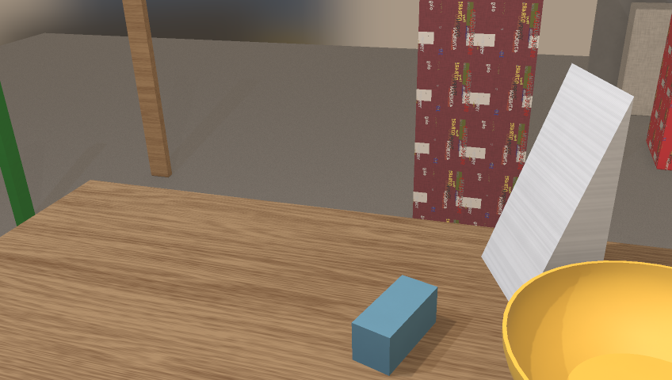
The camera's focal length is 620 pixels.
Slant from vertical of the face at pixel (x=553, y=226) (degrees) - 19°
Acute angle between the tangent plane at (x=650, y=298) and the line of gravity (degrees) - 37°
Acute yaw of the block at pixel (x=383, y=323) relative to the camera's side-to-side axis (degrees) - 55°
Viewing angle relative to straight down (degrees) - 65°
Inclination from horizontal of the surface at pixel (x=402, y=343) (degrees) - 90°
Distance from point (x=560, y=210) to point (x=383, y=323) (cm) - 13.2 cm
